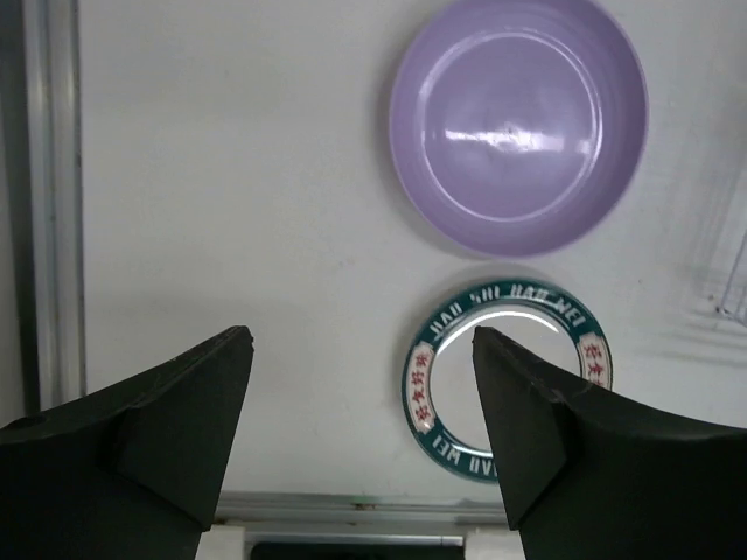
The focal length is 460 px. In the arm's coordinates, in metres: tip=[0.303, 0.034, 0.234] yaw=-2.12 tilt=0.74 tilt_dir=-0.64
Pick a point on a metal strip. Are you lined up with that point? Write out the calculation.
Metal strip: pixel (50, 22)
Going straight down, the gripper lands at: (346, 265)
Error right in the picture ≈ -0.209 m
Error up in the picture ≈ 0.179 m
Picture right, in the arm's axes = (cos(yaw), sin(yaw)) = (cos(-2.12), sin(-2.12)) = (-0.522, -0.853)
Picture up, in the arm's axes = (-sin(yaw), cos(yaw)) = (0.853, -0.522)
Move = error right * picture right + error up * picture up = -0.209 * (-0.522, -0.853) + 0.179 * (0.853, -0.522) = (0.262, 0.085) m
Target = tip + move = (0.303, 0.034) + (0.262, 0.085) = (0.565, 0.119) m
Length of the move = sqrt(0.262^2 + 0.085^2) = 0.275 m
Lined up (within 0.02 m)? 0.275 >= 0.02, so no
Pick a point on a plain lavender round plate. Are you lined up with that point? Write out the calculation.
Plain lavender round plate: pixel (519, 107)
Going straight down, the gripper lands at: (346, 265)
Error right in the picture ≈ 0.137 m
Error up in the picture ≈ 0.121 m
Picture right, in the arm's axes = (cos(yaw), sin(yaw)) = (cos(-2.12), sin(-2.12)) = (-0.522, -0.853)
Picture up, in the arm's axes = (-sin(yaw), cos(yaw)) = (0.853, -0.522)
Move = error right * picture right + error up * picture up = 0.137 * (-0.522, -0.853) + 0.121 * (0.853, -0.522) = (0.032, -0.180) m
Target = tip + move = (0.303, 0.034) + (0.032, -0.180) = (0.335, -0.146) m
Length of the move = sqrt(0.032^2 + (-0.180)^2) = 0.183 m
Lined up (within 0.02 m)? 0.183 >= 0.02, so no
